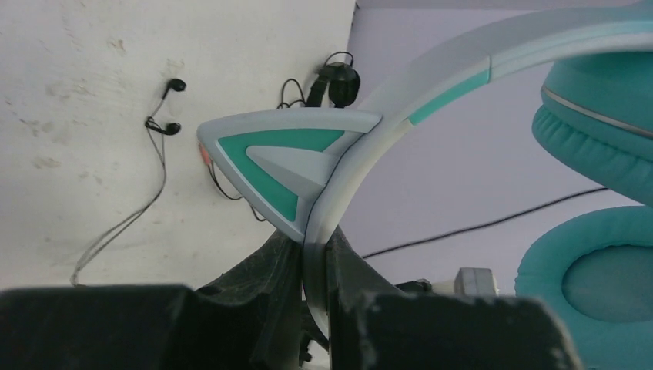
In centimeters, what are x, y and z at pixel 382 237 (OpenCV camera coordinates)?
(15.1, 12.6, 87.7)

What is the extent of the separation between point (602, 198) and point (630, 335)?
2.431 ft

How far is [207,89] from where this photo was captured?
45.7 cm

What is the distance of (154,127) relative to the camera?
15.43 inches

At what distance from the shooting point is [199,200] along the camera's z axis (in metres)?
0.488

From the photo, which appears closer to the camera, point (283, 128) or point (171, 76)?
point (283, 128)

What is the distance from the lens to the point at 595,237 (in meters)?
0.153

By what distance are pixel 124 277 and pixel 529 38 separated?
45.4cm

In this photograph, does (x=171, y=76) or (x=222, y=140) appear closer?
(x=222, y=140)

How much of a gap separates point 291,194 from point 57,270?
345mm

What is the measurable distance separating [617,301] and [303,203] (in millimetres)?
139

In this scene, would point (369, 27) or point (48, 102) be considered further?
point (369, 27)

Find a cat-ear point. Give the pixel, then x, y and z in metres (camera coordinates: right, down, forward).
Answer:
[281, 166], at (-0.013, -0.007, 0.103)

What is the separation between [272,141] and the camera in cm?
9.8

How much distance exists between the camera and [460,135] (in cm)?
80.5

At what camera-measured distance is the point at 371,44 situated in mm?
890

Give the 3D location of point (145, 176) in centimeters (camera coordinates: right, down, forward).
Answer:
(-21.5, -1.5, 39.6)

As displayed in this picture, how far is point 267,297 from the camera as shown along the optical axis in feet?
0.224
